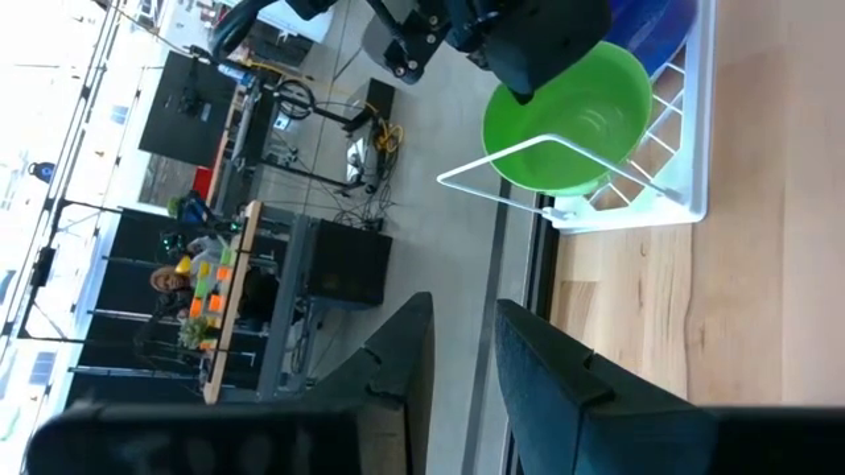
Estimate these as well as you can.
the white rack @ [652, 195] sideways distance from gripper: 16.4 centimetres right
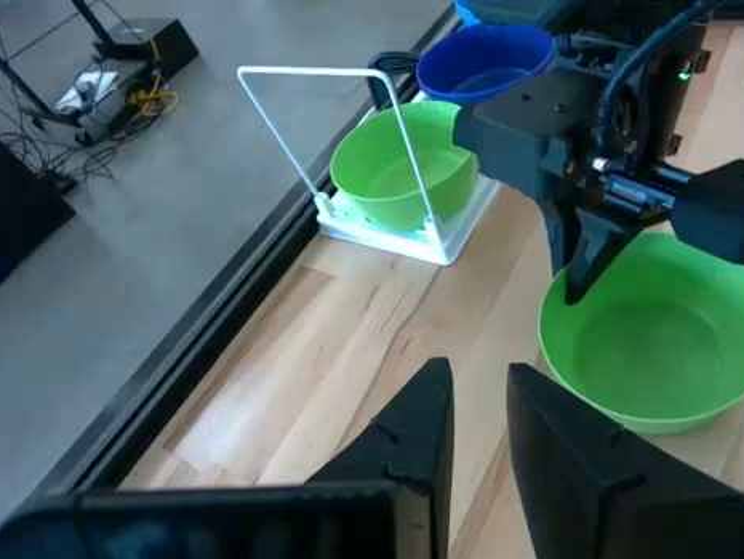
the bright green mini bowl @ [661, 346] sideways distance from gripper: 12.4 centimetres right
